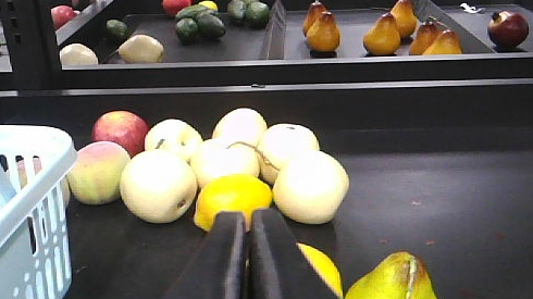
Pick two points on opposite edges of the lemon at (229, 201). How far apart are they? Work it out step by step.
Real size ≈ 8.2 cm
Endpoints: (195, 202), (270, 200)
Size in the image = √((270 − 195)² + (202 − 200)²) = 75 px
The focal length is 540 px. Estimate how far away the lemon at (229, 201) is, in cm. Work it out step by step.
Distance from the camera = focal length × real size ÷ size in the image = 540 × 8.2 ÷ 75 = 59.0 cm
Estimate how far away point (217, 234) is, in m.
0.104
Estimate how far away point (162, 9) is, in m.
1.589
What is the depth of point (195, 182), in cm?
61.9
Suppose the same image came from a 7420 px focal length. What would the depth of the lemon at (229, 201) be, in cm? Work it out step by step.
Distance from the camera = focal length × real size ÷ size in the image = 7420 × 8.2 ÷ 75 = 811.3 cm
